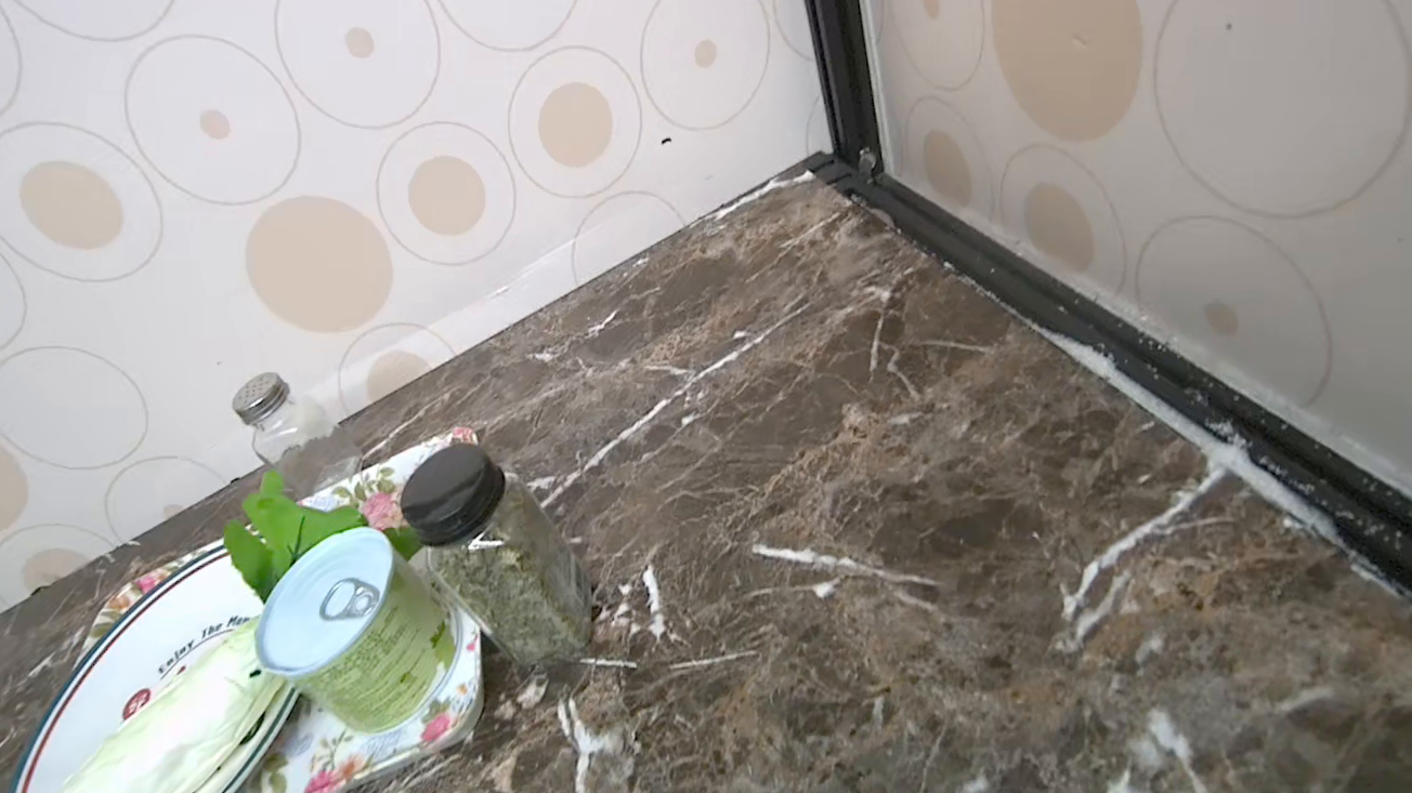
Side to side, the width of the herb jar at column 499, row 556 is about 0.05 m.
